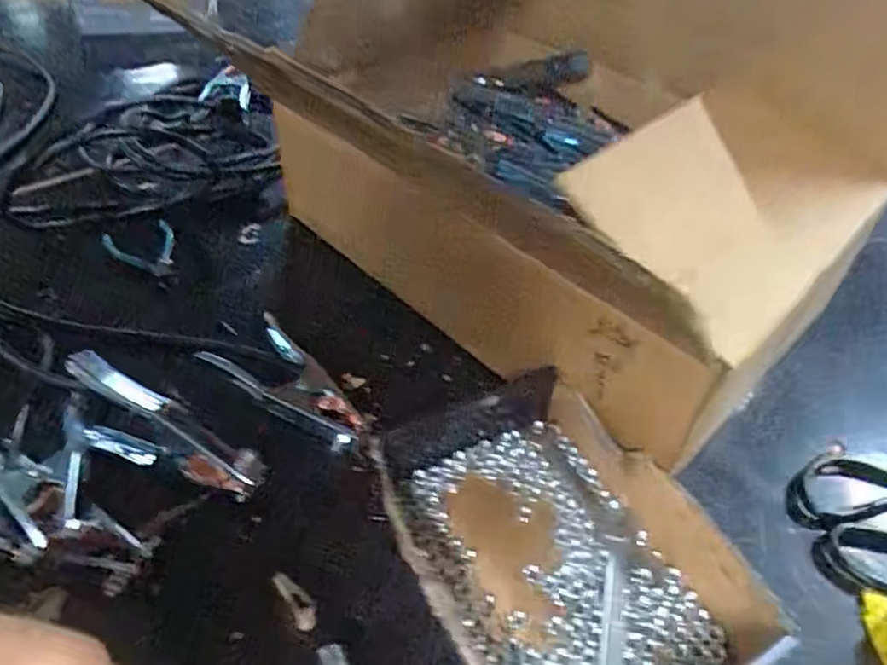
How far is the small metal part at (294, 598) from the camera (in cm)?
41.9
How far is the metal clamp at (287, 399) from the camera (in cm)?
53.7
